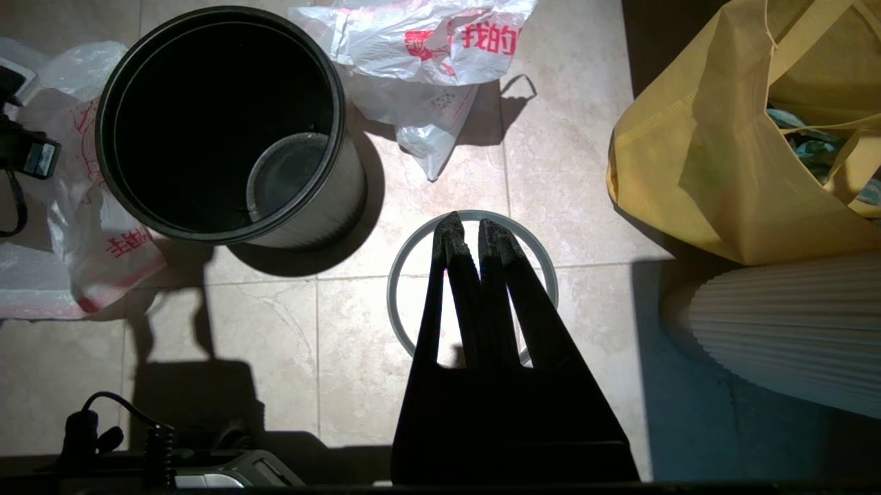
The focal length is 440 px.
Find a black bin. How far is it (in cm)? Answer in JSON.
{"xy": [230, 167], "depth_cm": 63.3}
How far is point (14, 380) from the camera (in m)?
0.684
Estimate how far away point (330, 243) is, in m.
0.657
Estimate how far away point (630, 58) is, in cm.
68.9
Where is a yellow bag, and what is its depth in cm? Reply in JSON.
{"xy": [707, 177], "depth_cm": 51.2}
